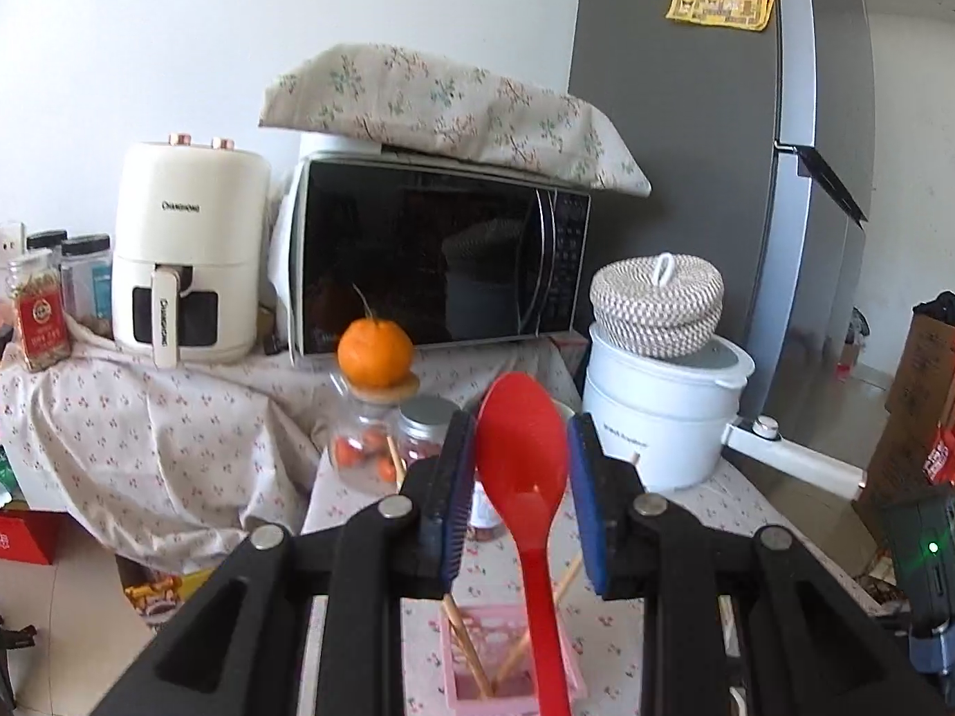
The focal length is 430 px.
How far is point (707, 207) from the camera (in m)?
0.68
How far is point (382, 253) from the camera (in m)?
0.51
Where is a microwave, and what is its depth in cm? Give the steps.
Pixel: (436, 257)
Edges: (439, 167), (439, 344)
Size in the image = 344 - 167 = 177 px
True size ≈ 24.6 cm
Depth = focal length · true size / size in the image = 430 · 24.6 / 177 = 59.8 cm
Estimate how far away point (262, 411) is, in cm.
45.5
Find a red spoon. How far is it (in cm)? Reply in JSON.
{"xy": [529, 478], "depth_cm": 11.4}
